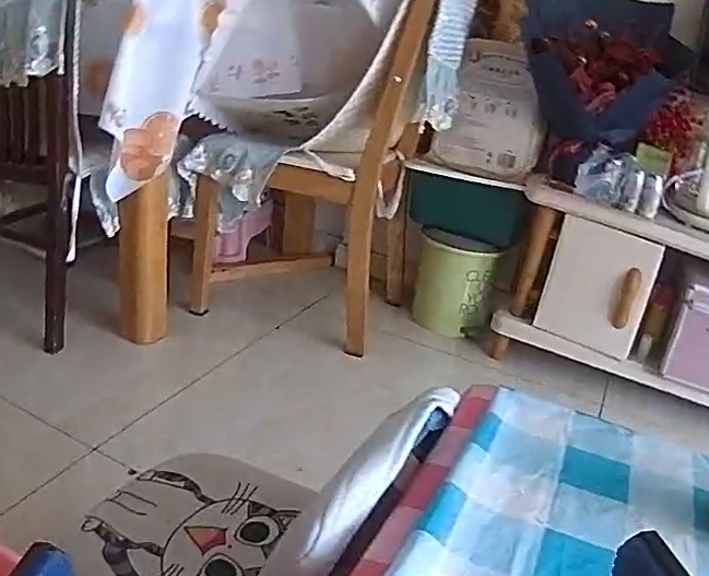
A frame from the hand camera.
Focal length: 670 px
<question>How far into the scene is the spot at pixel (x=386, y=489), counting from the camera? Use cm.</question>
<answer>Around 41.0 cm.</answer>
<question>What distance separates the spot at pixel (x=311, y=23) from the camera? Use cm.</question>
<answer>The spot at pixel (x=311, y=23) sits about 134.8 cm away.</answer>
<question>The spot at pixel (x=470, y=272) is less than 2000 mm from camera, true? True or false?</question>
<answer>True</answer>
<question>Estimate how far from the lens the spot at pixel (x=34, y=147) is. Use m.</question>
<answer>The camera is 1.240 m from the spot at pixel (x=34, y=147).</answer>
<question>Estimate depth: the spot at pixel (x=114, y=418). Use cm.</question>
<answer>Roughly 119.1 cm from the viewpoint.</answer>
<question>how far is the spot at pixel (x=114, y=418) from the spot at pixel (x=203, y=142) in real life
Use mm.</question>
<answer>About 658 mm, straight-line.</answer>
